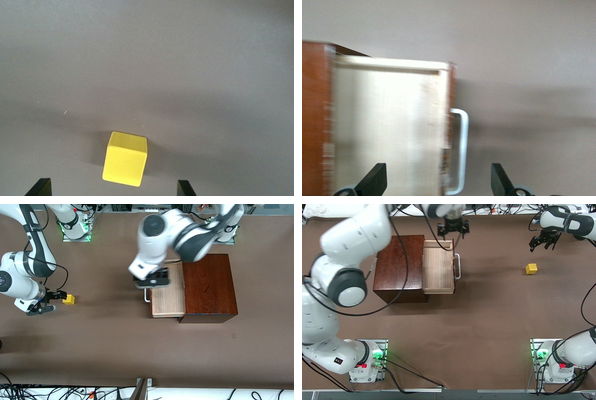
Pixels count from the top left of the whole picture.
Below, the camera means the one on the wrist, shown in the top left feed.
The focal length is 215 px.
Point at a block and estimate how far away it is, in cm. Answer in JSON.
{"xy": [124, 159], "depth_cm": 26.2}
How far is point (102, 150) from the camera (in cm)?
31.6
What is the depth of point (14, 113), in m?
0.305
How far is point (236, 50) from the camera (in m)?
0.267
